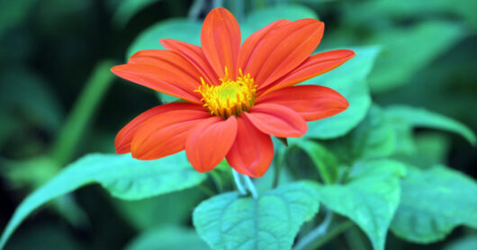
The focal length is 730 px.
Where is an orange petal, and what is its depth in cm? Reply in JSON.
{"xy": [312, 68], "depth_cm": 22.1}
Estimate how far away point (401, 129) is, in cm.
33.9
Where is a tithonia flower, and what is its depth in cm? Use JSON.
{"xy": [230, 93], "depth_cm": 23.6}
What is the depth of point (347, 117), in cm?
29.4
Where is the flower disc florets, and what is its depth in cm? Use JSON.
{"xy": [229, 94], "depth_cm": 23.5}
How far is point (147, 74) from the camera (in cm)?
22.7
